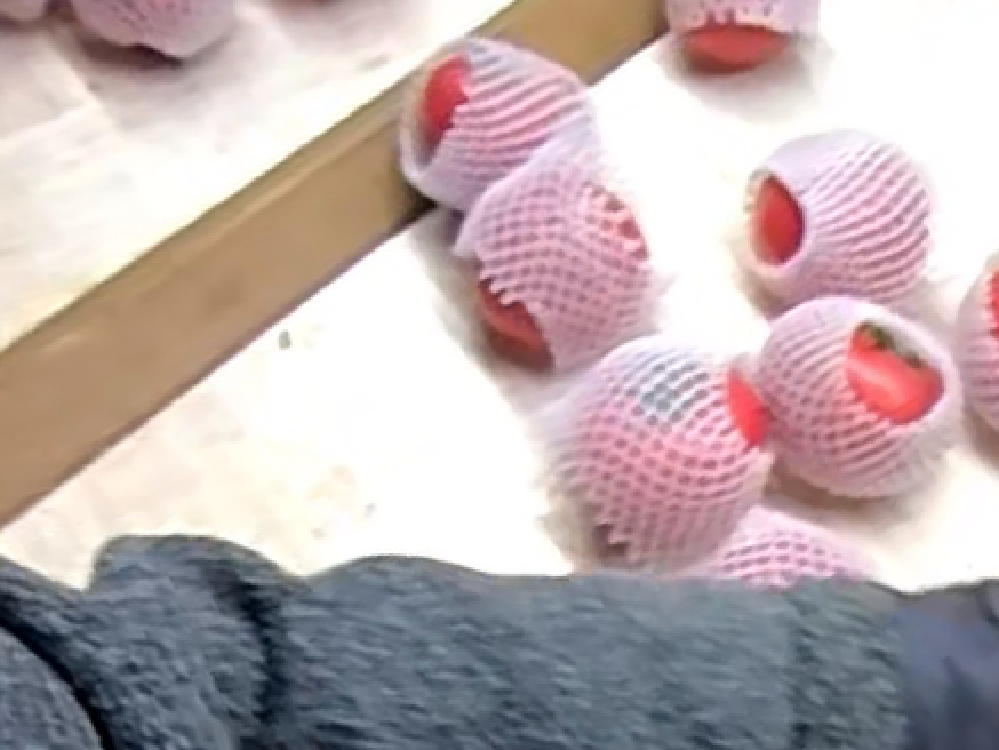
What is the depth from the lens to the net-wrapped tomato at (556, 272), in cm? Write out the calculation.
Edge pixels: (506, 176), (605, 353)
Real span across the view ≈ 9.1 cm
Span in the image = √((605 − 506)² + (353 − 176)²) = 203 px
Focal length ≈ 1570 px
Depth = focal length × real span ÷ span in the image = 1570 × 9.1 ÷ 203 = 70.4 cm
